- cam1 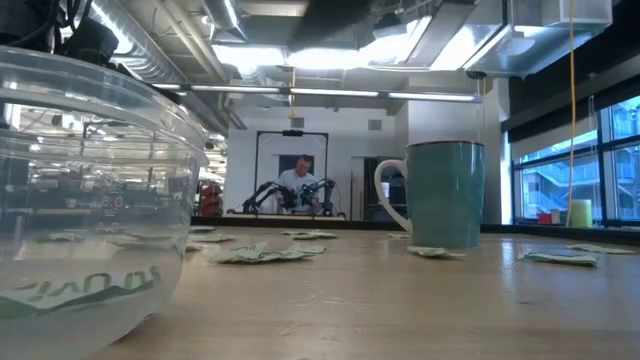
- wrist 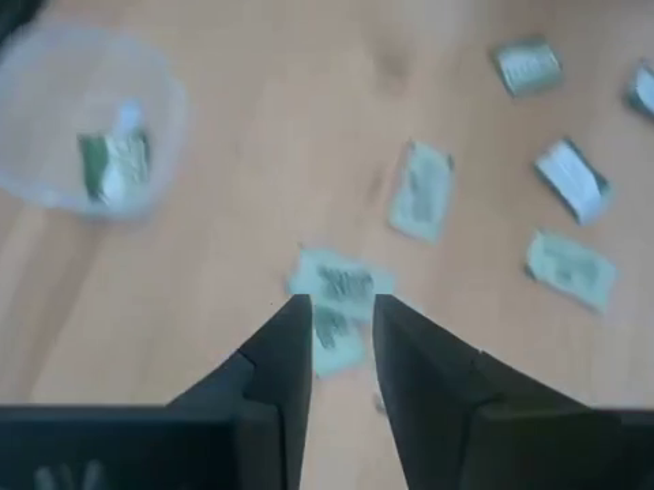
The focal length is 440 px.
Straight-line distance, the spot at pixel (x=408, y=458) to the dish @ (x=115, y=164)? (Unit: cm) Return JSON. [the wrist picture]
{"value_cm": 22.9}
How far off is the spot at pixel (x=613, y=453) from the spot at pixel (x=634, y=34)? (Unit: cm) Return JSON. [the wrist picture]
{"value_cm": 44.0}
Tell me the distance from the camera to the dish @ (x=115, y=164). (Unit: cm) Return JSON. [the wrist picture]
{"value_cm": 24.5}
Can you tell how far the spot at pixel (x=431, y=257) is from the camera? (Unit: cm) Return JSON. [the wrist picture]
{"value_cm": 28.3}
